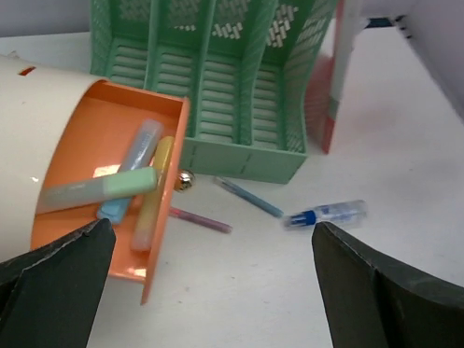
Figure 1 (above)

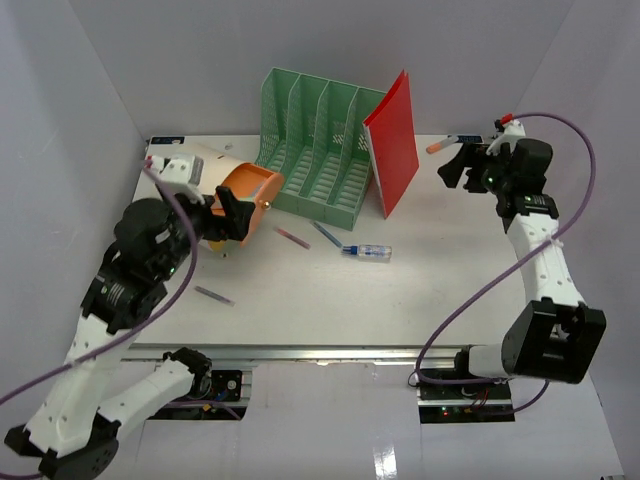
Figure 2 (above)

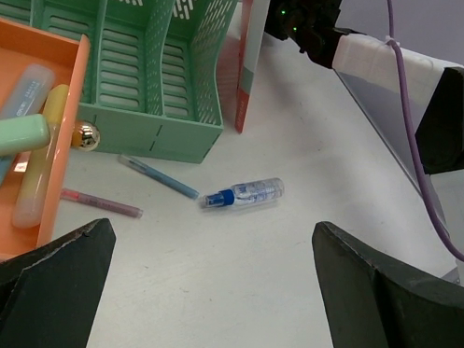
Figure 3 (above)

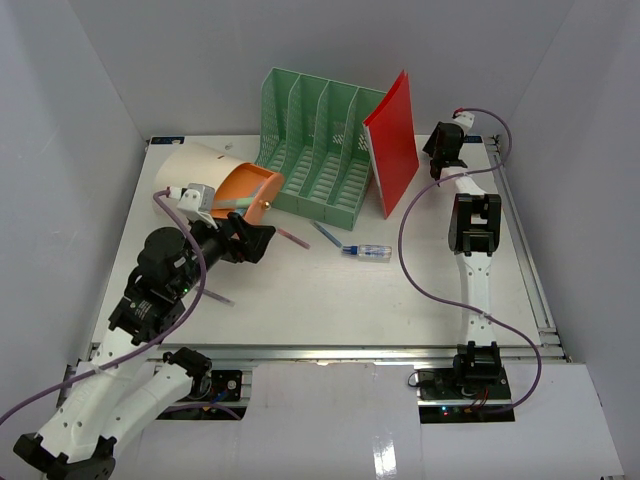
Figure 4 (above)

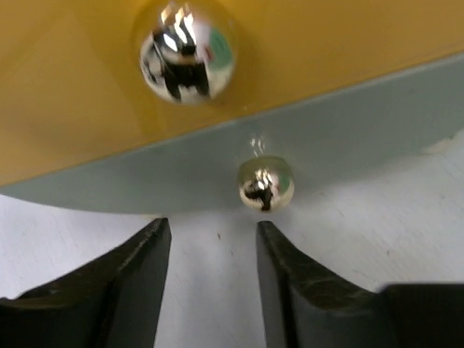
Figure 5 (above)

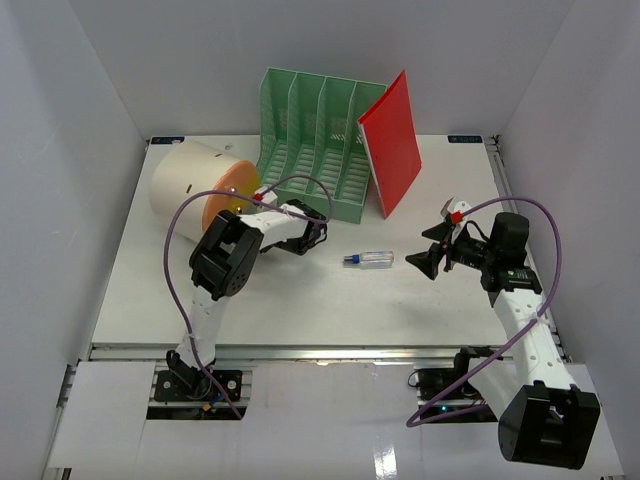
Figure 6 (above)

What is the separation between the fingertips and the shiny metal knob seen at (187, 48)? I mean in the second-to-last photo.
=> Around 8.5 cm, I'd say.
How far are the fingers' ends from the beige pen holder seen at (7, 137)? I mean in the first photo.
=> I'd put it at 20.5 cm.
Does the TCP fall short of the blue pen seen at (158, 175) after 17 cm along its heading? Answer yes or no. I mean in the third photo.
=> Yes
